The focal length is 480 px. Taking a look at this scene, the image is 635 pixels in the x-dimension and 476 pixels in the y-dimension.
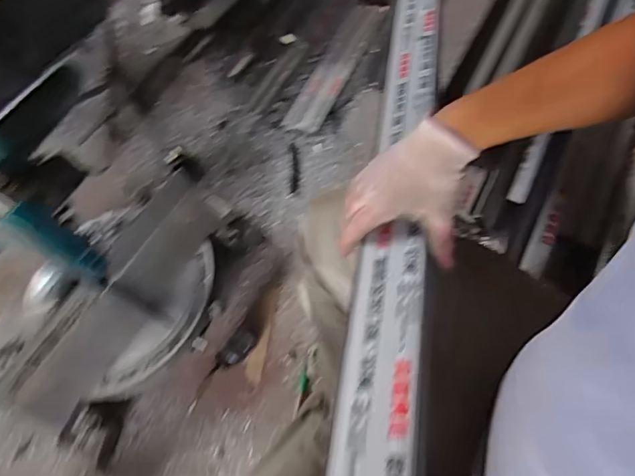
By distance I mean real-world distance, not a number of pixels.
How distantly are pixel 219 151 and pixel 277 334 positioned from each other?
0.439 m

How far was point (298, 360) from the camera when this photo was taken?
0.869m

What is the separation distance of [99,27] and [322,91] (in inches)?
27.30

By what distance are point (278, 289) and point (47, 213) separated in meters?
0.415

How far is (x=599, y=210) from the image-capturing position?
85.9 centimetres

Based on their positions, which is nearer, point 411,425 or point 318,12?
point 411,425

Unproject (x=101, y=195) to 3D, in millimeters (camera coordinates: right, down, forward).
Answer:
(-484, -99, 1080)

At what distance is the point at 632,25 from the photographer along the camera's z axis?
416mm

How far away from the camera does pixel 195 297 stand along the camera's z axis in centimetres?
84.3

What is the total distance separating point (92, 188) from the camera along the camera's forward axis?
42.19 inches

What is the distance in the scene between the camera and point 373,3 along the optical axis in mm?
1224

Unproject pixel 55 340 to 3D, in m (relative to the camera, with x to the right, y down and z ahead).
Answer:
(-0.431, 0.165, 0.820)

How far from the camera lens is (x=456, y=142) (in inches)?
17.77

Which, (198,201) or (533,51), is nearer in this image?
(198,201)

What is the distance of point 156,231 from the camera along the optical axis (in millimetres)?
909

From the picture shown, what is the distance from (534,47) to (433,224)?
84.5 cm

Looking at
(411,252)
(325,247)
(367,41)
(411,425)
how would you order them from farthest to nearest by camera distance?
(367,41) → (325,247) → (411,252) → (411,425)

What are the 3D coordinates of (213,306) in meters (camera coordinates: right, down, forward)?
(-0.180, 0.116, 0.855)

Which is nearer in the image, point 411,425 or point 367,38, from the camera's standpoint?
point 411,425

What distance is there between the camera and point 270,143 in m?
1.057

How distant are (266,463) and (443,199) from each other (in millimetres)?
432

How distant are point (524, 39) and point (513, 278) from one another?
2.472ft

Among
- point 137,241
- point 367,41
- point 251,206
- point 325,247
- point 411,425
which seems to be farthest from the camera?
point 367,41
